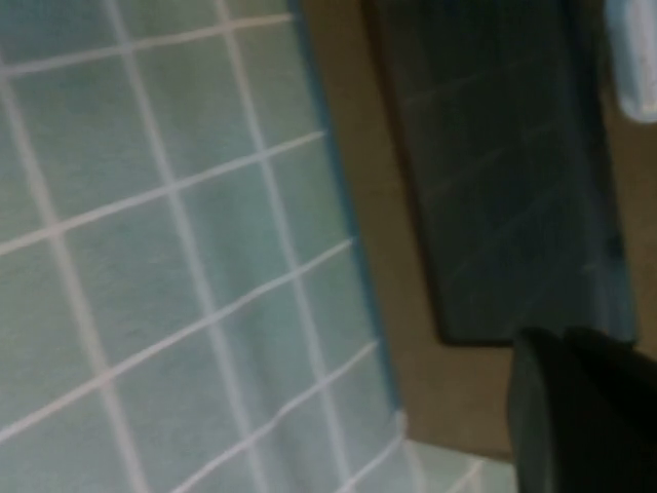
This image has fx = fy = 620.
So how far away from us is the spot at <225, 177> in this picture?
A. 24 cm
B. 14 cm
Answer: A.
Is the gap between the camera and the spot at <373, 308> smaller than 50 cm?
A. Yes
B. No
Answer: A.
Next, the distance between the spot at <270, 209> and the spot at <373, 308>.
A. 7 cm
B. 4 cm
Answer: A.
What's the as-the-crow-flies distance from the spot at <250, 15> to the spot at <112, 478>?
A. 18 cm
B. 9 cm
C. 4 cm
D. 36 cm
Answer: A.
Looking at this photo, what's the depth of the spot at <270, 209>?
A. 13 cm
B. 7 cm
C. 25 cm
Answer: C.
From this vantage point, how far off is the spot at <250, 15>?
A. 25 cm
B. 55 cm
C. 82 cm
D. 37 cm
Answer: A.
